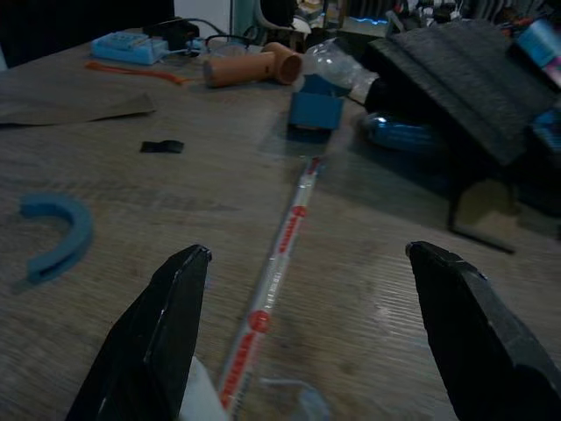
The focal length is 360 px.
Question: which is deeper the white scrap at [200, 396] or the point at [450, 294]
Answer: Probably the white scrap at [200, 396].

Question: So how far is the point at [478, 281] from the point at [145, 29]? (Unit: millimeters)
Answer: Estimated: 482 millimeters.

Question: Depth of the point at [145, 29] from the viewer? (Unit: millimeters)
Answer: 435 millimeters.

